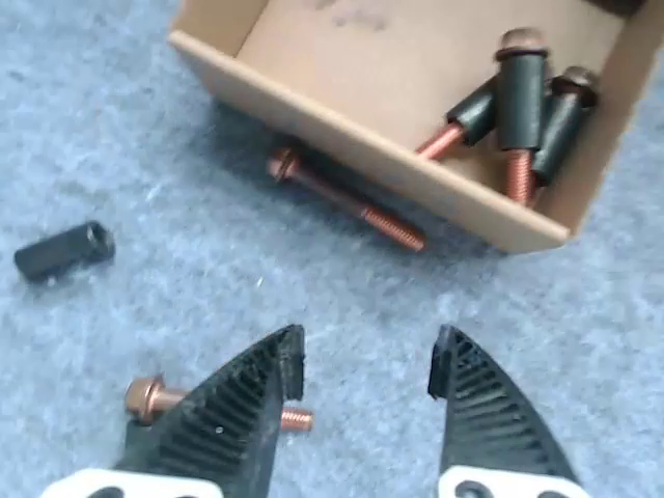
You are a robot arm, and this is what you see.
Prompt: What's the distance from my viewpoint to the point at <488, 425>? In m, please. Roughly is fine. Digits only.
Response: 0.09

Prompt: What depth would a depth sensor at the camera report for the point at <583, 159>? In m, please. Roughly is fine. Digits only.
Response: 0.18

Prompt: Find the depth of the point at <327, 454>. In m, please. Roughly is fine. Digits only.
Response: 0.20

